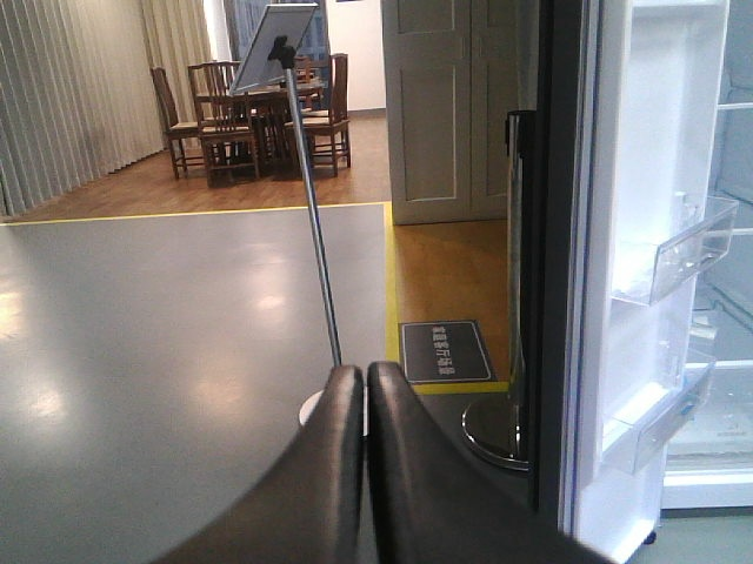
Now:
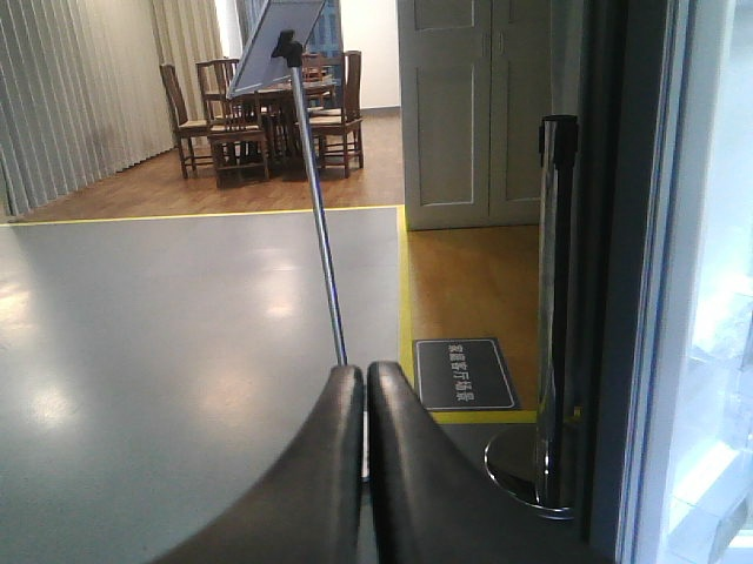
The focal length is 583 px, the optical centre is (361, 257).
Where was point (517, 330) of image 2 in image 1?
[495, 314]
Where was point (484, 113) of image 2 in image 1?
[465, 112]
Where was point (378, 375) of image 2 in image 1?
on the gripper
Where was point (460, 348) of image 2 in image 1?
[442, 329]
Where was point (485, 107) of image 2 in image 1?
[466, 107]
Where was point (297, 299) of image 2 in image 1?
[288, 289]
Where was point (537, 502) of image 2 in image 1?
[510, 457]
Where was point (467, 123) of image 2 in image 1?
[449, 122]
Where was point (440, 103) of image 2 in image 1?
[423, 103]
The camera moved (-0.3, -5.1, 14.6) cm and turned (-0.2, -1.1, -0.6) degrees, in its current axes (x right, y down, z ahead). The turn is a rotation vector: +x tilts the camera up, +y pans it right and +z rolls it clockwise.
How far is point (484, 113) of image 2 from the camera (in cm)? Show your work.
In image 1: (465, 112)
Lens distortion: small
Without the rotation = (465, 112) rotated by (0.2, 1.1, 0.6) degrees = (478, 110)
Shift in x = 478 − 484 = -6 px, too small to triangulate
Depth ≈ 326.0 cm
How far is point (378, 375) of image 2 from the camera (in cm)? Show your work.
In image 1: it moves with the camera, so can't triangulate
Depth ≈ 11.0 cm
